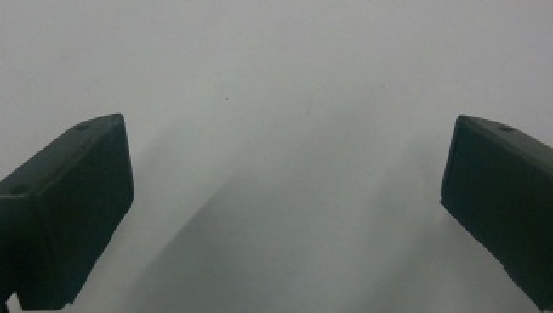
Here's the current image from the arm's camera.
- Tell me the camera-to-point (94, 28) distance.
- 0.157 m from the camera.
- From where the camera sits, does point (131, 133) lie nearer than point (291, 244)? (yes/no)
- No.
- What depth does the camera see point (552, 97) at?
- Approximately 0.122 m.
